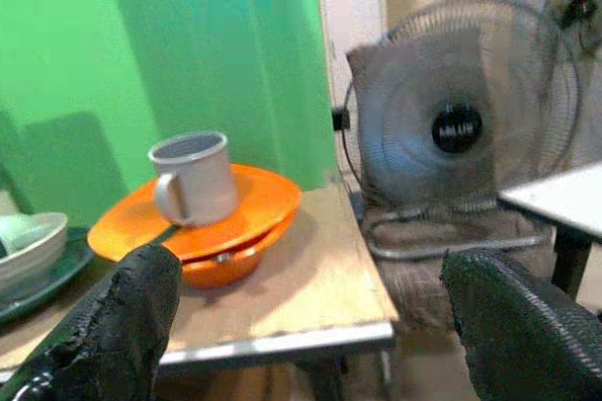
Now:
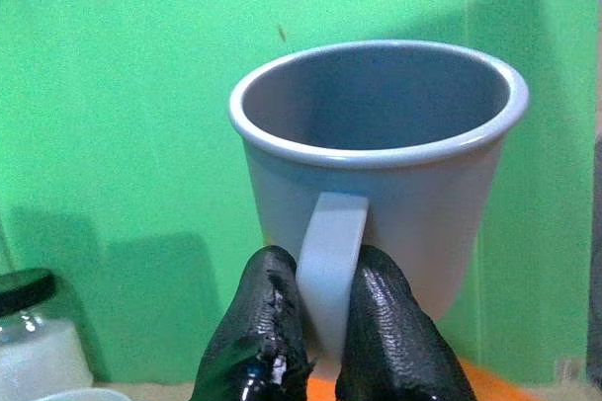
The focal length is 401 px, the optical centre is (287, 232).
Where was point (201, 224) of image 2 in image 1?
[91, 104]
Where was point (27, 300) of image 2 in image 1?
out of view
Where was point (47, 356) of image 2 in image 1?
out of view
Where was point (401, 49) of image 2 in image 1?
out of view
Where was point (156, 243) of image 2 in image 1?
[60, 120]
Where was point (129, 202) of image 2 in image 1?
[34, 91]
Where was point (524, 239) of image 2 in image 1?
[290, 97]
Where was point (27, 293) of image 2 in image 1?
out of view
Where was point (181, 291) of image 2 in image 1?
[85, 154]
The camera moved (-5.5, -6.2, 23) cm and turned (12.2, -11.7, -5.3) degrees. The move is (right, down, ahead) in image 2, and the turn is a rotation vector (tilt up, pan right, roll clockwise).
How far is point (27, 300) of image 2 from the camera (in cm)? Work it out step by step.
Match in image 1: out of view, so can't triangulate
Depth by eye: about 36.9 cm
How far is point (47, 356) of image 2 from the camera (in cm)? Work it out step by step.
Match in image 1: out of view, so can't triangulate
Depth by eye: about 38.5 cm
